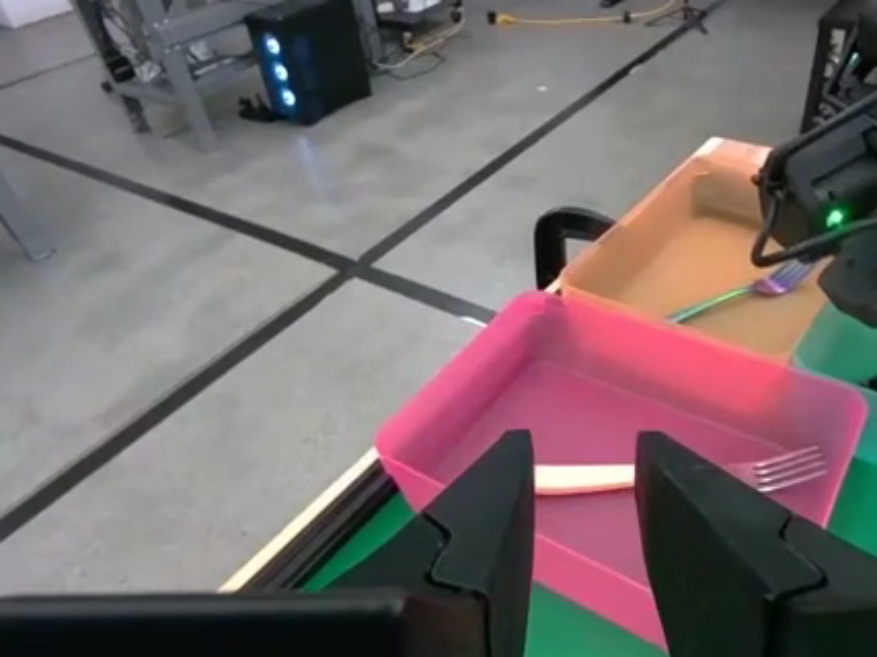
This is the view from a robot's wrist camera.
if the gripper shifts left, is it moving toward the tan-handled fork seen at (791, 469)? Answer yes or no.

no

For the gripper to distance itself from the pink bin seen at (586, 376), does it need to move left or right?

left

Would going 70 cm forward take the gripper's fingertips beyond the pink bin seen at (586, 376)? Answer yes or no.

yes

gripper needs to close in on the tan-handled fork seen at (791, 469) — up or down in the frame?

down

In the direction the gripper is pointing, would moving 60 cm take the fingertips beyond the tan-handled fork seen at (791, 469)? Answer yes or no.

yes

